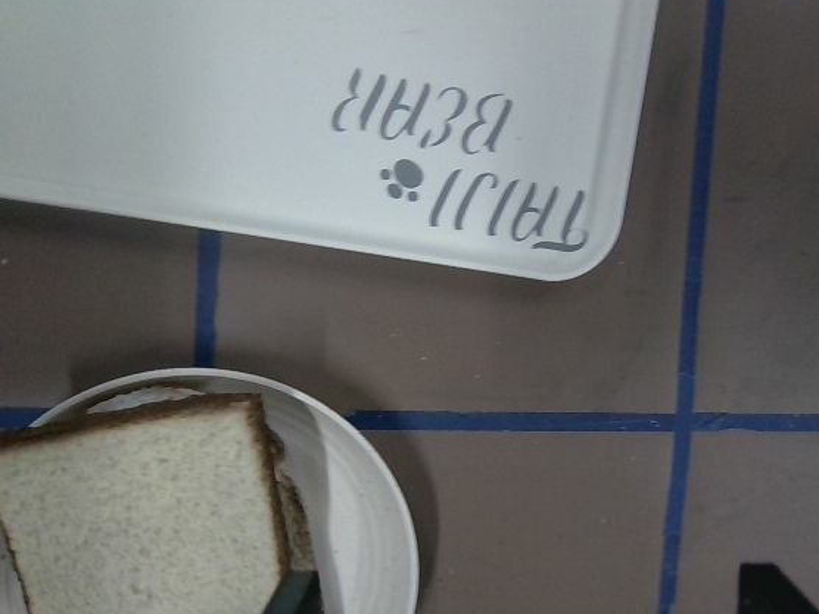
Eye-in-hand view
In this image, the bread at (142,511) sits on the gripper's left.
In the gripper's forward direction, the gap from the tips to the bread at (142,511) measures 12 cm.
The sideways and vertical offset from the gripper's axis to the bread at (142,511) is 15 cm left and 3 cm down.
